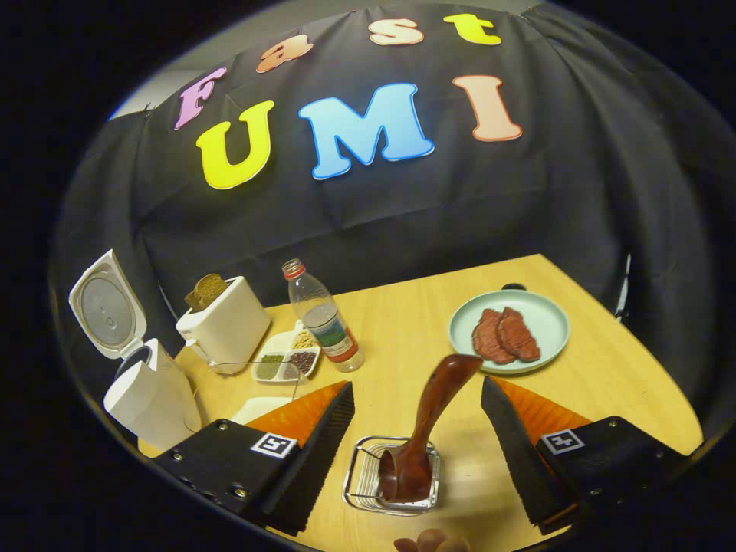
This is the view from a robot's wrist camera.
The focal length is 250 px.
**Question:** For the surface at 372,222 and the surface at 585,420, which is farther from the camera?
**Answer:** Of the surface at 372,222 and the surface at 585,420, the one sitting further away is the surface at 372,222.

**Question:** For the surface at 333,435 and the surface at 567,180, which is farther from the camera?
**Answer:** Of the surface at 333,435 and the surface at 567,180, the one sitting further away is the surface at 567,180.

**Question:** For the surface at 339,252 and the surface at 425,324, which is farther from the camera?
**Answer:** Of the surface at 339,252 and the surface at 425,324, the one sitting further away is the surface at 339,252.

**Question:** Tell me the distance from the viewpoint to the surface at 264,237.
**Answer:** Measured from the camera, the surface at 264,237 is 759 mm away.

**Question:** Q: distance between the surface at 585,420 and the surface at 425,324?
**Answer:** Straight-line distance, the surface at 585,420 to the surface at 425,324: 401 mm.

